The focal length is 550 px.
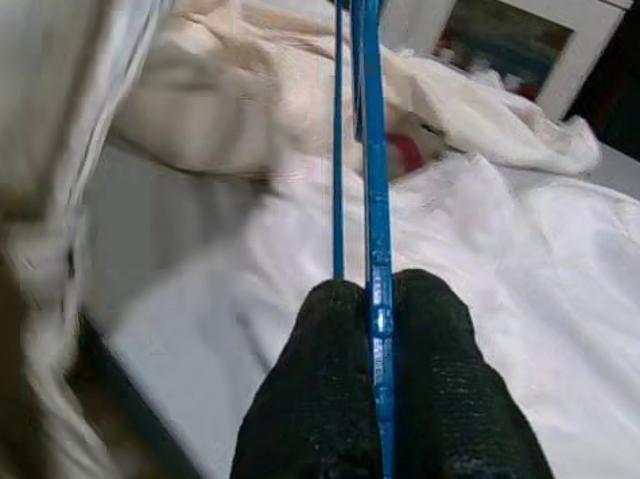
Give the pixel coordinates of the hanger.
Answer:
(363, 127)

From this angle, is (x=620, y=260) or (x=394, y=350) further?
(x=620, y=260)

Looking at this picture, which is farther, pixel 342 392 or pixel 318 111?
pixel 318 111

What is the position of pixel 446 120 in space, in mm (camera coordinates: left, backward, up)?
(-100, -428, 94)

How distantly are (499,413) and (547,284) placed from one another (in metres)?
0.21

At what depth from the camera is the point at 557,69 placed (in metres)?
1.12

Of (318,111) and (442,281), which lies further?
(318,111)

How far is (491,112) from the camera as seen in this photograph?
1.586 ft

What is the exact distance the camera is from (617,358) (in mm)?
230

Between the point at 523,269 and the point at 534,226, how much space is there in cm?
5.0

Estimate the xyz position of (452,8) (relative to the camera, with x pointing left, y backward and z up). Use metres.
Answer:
(-0.275, -1.131, 0.480)

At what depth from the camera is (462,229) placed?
0.27m

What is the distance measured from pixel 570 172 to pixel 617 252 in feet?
0.73

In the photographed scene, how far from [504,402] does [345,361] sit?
0.02 m

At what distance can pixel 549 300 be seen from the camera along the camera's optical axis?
0.813ft

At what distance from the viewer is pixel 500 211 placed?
0.29 metres

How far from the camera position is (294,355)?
2.82 inches

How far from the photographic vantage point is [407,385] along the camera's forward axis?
7.1 centimetres
